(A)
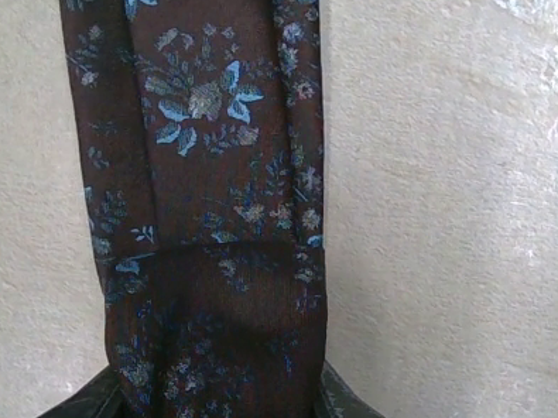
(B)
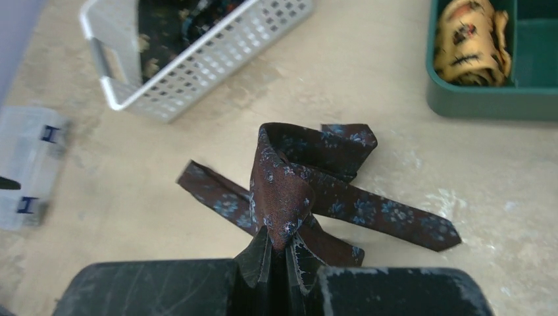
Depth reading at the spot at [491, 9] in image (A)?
0.15m
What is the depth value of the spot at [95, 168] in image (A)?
0.15m
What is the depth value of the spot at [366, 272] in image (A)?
0.15m
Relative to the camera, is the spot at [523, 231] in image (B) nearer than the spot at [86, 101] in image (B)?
Yes
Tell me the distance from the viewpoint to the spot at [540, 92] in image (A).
0.15m
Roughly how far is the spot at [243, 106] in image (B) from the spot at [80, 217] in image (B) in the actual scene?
0.32m
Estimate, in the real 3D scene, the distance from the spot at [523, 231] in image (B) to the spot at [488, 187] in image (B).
0.05m
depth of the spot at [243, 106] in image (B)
0.39m
